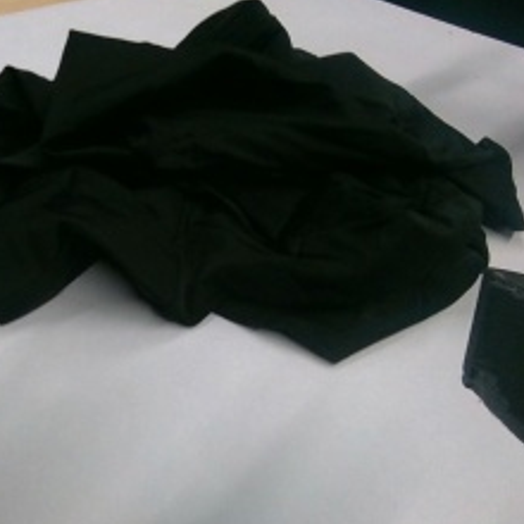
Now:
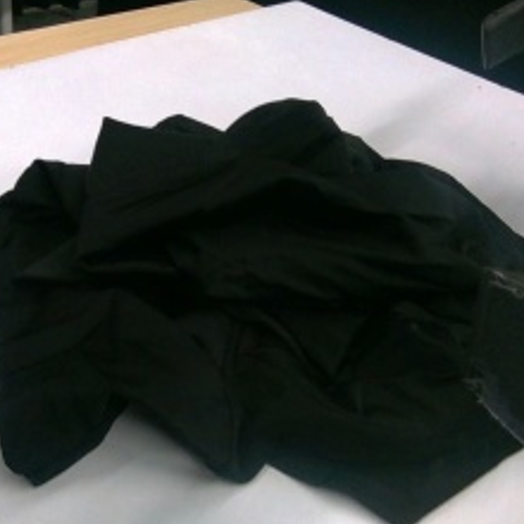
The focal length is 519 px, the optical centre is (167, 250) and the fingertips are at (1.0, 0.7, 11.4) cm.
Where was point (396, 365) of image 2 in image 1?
[331, 222]
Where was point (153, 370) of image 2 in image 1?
[104, 216]
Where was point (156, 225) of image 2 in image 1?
[111, 108]
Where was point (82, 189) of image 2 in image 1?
[49, 94]
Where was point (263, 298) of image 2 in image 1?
[209, 169]
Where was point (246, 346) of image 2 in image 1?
[196, 217]
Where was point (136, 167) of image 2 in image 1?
[96, 64]
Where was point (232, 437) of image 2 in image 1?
[179, 285]
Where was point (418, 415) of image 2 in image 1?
[348, 258]
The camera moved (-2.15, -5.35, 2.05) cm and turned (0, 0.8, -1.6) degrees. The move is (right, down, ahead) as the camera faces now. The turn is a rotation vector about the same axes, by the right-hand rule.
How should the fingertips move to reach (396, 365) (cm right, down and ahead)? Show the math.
Same point in image 1: (331, 222)
Lens distortion: small
Without the rotation = (331, 222) rotated by (0, -0.8, 1.6) degrees = (324, 227)
Disparity in y = 227 - 365 = -138 px
Pixels from centre = 227 - 250 = -23 px
Depth = (focal length · move down - pixels from centre · move ahead) / disparity = (519 · (-5.35) - (-23) · 2.05) / (-138) = (-2776.65 - (-47.15)) / (-138) = -2729.5 / (-138) = 19.8 cm
Right of the camera = (x - centre x) · depth / focal length = (396 - 167) · 19.8 / 519 = 8.7 cm
Down from the camera = (y - centre y) · depth / focal length = (365 - 250) · 19.8 / 519 = 4.4 cm
Offset = (right, down, depth) - fingertips = (8.7, 4.4, 19.8) - (1.0, 0.7, 11.4) = (7.7, 3.7, 8.4) cm
Would the fingertips close on that exact spot? no
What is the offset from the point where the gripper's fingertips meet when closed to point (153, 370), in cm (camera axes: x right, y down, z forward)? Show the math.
Same point in image 1: (104, 216)
Lens distortion: small
Without the rotation = (104, 216) rotated by (0, -0.8, 1.6) degrees = (98, 214)
Disparity in y = 214 - 370 = -156 px
Pixels from centre = 214 - 250 = -36 px
Depth = (focal length · move down - pixels from centre · move ahead) / disparity = (519 · (-5.35) - (-36) · 2.05) / (-156) = (-2776.65 - (-73.8)) / (-156) = -2702.85 / (-156) = 17.3 cm
Right of the camera = (x - centre x) · depth / focal length = (153 - 167) · 17.3 / 519 = -0.5 cm
Down from the camera = (y - centre y) · depth / focal length = (370 - 250) · 17.3 / 519 = 4.0 cm
Offset = (right, down, depth) - fingertips = (-0.5, 4.0, 17.3) - (1.0, 0.7, 11.4) = (-1.5, 3.3, 5.9) cm
Would the fingertips close on that exact spot? no
